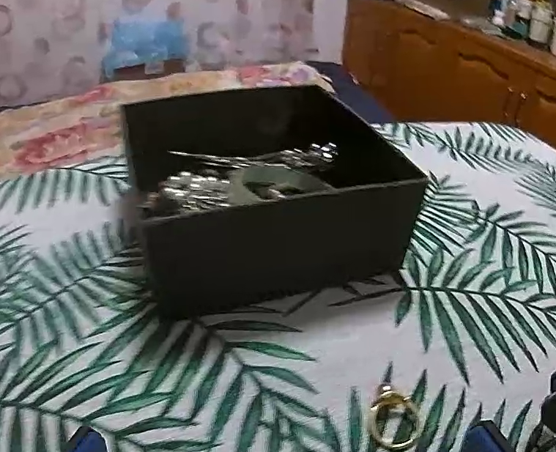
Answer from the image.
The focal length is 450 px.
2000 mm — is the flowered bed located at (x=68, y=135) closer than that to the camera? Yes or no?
Yes
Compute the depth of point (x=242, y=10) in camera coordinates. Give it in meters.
It's about 1.923 m away.
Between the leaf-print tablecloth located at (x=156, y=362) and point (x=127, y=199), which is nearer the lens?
the leaf-print tablecloth located at (x=156, y=362)
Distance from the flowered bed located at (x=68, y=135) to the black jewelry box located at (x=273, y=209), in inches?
40.9 in or so.
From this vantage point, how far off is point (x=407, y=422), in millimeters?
It's roughly 160 mm from the lens.
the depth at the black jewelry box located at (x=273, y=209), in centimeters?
Looks like 17.5 cm.
